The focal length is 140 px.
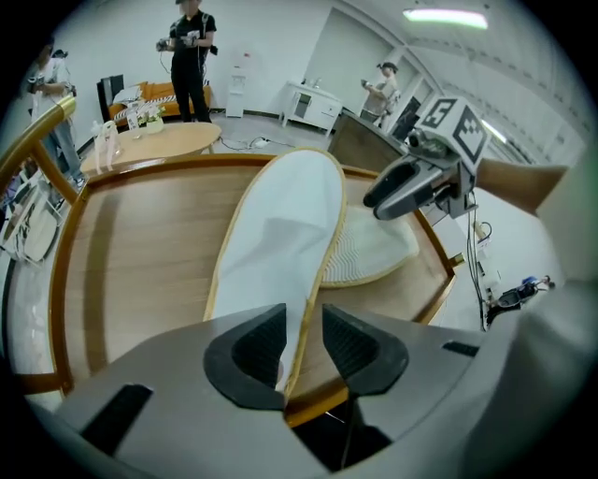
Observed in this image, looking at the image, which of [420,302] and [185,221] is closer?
[185,221]

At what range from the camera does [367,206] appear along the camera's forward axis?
204 mm

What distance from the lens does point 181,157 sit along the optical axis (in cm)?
14.0

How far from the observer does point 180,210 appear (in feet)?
0.420

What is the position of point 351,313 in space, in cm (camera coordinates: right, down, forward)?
(3.0, 4.6, 7.7)

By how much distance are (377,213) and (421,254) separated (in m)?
0.155

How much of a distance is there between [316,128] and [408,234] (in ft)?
10.677

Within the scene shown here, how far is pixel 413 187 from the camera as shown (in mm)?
128

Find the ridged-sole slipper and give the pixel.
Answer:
[374,252]

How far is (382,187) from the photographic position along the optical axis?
7.45 inches

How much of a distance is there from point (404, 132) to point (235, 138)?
5.767 ft

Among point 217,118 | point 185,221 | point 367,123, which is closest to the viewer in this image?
point 185,221

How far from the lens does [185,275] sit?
0.104 metres

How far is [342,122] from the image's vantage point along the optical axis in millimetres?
511

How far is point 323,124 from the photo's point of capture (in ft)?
7.380

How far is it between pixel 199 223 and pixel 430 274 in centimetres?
36.0

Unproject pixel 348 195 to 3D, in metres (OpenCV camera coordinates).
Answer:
(0.078, -0.074, 0.232)

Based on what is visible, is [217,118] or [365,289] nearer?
[365,289]
